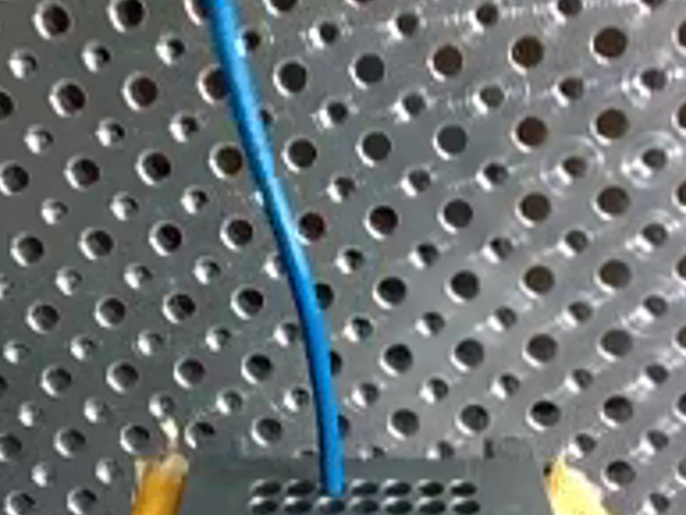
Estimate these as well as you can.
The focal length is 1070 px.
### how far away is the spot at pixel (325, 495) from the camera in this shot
Approximately 11.5 cm.

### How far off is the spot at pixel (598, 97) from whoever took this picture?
Approximately 27.5 cm.

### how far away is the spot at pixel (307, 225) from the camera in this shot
Approximately 29.9 cm.

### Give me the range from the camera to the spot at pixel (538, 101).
Approximately 27.6 cm.

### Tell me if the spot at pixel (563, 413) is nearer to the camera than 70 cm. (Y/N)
Y.

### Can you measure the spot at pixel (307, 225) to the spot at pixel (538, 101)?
Approximately 7.1 cm.

